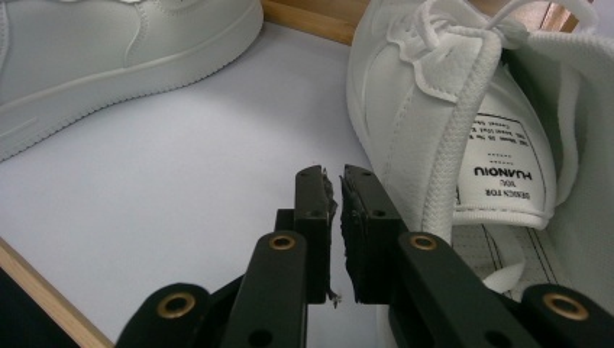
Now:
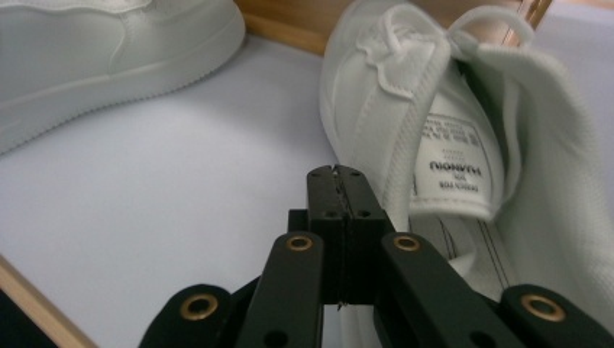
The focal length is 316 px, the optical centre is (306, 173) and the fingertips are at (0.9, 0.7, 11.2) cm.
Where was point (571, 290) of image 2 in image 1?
out of view
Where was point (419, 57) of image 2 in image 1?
[463, 55]
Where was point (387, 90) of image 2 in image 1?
[426, 92]
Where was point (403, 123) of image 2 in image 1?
[445, 129]
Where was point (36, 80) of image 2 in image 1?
[51, 75]
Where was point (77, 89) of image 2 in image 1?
[92, 83]
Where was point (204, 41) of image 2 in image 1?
[223, 29]
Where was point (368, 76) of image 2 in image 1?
[403, 72]
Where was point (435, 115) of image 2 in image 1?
[478, 114]
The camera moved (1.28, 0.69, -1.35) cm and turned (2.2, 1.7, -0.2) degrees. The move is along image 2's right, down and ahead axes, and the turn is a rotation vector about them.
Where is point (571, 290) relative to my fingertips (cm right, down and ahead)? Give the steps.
Same point in image 1: out of view, so can't triangulate
Estimated depth: about 11.1 cm
Right of the camera = (x - centre x) * depth / focal length = (571 - 306) * 11.1 / 316 = 9.3 cm
Down from the camera = (y - centre y) * depth / focal length = (290 - 173) * 11.1 / 316 = 4.1 cm
From the fingertips = (right, down, depth) - fingertips = (9.3, 4.1, 11.1) - (0.9, 0.7, 11.2) = (8.4, 3.4, -0.1) cm
Between the fingers? no
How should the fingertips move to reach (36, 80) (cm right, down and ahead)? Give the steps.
Same point in image 1: (51, 75)
Lens distortion: small
With the camera's turn undone = (51, 75) rotated by (-2.2, -1.7, 0.2) degrees = (38, 85)
Shift in y = 85 - 80 = 5 px, too small to triangulate
Estimated depth: about 21.8 cm
Right of the camera: about -18.8 cm
Down from the camera: about -6.5 cm
From the fingertips = (right, down, depth) - fingertips = (-18.8, -6.5, 21.8) - (0.9, 0.7, 11.2) = (-19.7, -7.2, 10.6) cm
Between the fingers? no
